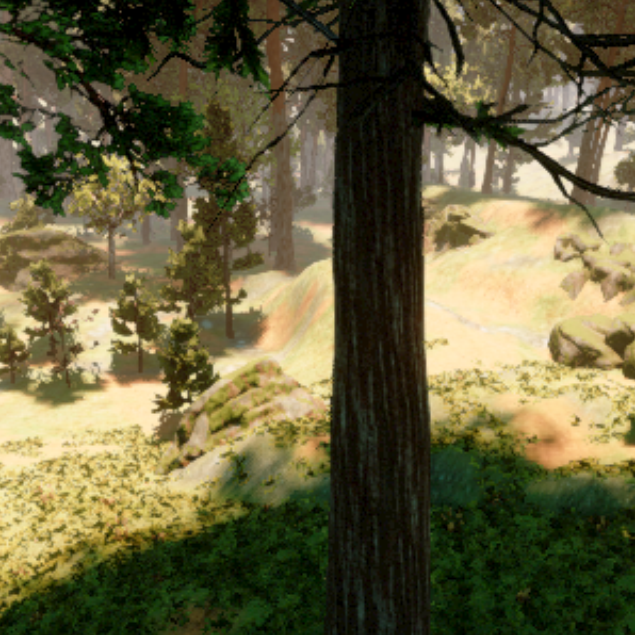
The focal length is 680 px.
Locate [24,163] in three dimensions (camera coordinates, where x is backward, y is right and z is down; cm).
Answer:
(-1457, -548, -296)

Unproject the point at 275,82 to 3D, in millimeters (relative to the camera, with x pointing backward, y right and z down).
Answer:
(-58506, -2895, -19387)

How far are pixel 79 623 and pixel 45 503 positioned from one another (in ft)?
32.6

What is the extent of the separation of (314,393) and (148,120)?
25.5 m

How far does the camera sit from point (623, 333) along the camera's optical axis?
3722cm

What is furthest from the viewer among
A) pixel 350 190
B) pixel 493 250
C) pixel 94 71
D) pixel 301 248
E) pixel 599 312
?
pixel 301 248

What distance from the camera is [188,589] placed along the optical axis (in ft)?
58.3

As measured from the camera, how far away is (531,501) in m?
18.0

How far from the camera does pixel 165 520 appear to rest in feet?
74.9

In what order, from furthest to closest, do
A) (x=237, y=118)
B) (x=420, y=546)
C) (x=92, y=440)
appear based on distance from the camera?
(x=237, y=118) > (x=92, y=440) > (x=420, y=546)

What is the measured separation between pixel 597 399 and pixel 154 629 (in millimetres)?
14648

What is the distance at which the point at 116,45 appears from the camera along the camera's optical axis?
14.6 m

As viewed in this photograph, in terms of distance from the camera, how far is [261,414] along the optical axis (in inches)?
1099

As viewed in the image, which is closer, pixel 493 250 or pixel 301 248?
pixel 493 250

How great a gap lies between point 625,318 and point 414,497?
3135 centimetres

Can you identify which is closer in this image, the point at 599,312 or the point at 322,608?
the point at 322,608

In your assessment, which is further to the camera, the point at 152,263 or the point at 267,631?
the point at 152,263

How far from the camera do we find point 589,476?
17473 mm

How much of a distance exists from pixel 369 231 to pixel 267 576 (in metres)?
11.6

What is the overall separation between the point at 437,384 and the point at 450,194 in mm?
42285

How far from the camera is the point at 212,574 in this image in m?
18.4

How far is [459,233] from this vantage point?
53288 mm

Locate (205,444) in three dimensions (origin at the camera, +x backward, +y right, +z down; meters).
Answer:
(-27.61, -4.09, 4.98)
